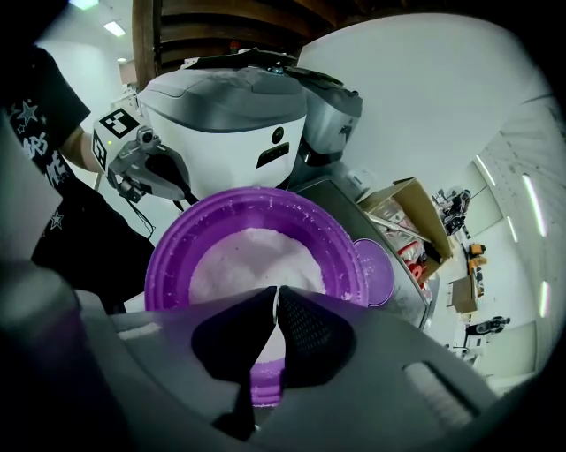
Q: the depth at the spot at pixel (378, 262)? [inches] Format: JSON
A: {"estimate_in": 11.4}
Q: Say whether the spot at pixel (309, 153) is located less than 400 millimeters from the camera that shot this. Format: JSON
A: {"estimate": false}
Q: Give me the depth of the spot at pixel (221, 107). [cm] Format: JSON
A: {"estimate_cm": 20.8}
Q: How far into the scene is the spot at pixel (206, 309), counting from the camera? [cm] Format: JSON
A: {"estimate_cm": 6.0}
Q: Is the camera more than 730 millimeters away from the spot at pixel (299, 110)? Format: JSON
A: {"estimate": false}
